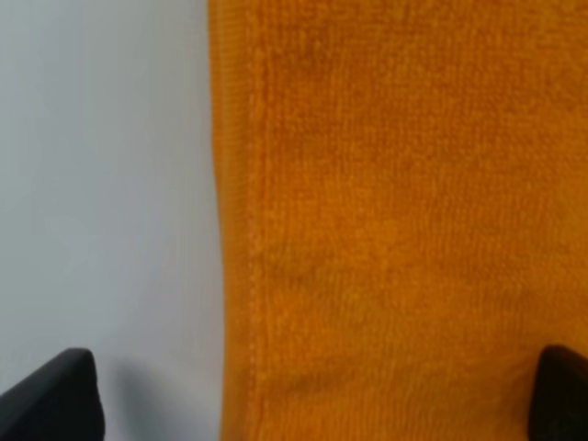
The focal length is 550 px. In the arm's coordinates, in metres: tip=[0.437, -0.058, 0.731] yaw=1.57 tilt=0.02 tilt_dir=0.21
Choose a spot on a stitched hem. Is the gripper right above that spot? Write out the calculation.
Stitched hem: pixel (241, 277)
Spot straight below the gripper: (313, 366)
Offset right in the picture ≈ -0.015 m
Offset up in the picture ≈ 0.021 m
Picture right, in the arm's axes = (cos(yaw), sin(yaw)) = (cos(1.57), sin(1.57)) = (0.001, 1.000)
Picture up, in the arm's axes = (-sin(yaw), cos(yaw)) = (-1.000, 0.001)
Move = offset right × picture right + offset up × picture up = -0.015 × (0.001, 1.000) + 0.021 × (-1.000, 0.001) = (-0.021, -0.015) m
Goal = tip + move = (0.437, -0.058) + (-0.021, -0.015) = (0.416, -0.073) m
Distance to move = √((-0.021)² + (-0.015)²) = 0.026 m
Lined up (within 0.02 m)? 0.026 ≥ 0.02, so no
